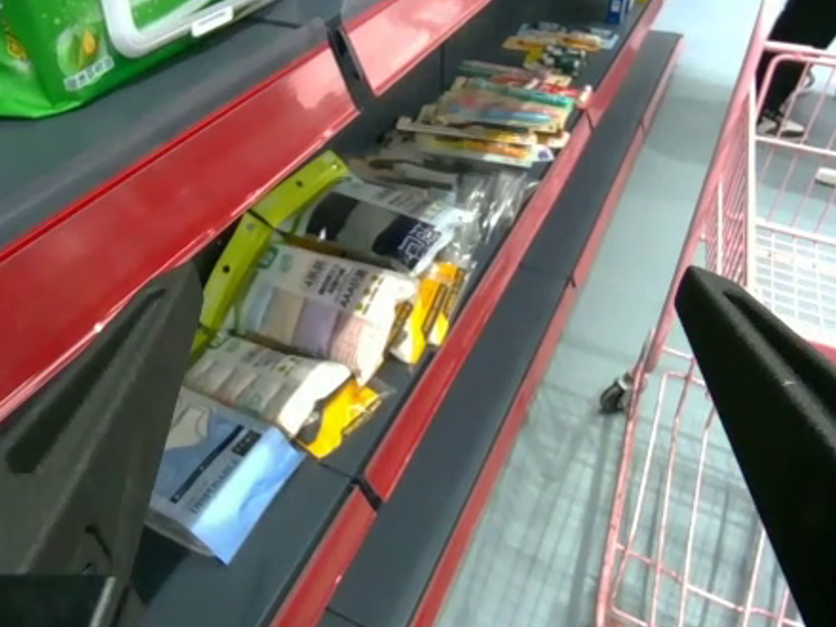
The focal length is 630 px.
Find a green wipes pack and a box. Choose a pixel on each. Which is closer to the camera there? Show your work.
Green wipes pack: at (44, 29), depth ≈ 23.8 cm
Box: at (230, 460), depth ≈ 57.4 cm
Comparison: 23.8 < 57.4
Answer: green wipes pack
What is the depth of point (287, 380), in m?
0.65
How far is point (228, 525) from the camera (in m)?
0.55
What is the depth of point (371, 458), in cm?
62.6
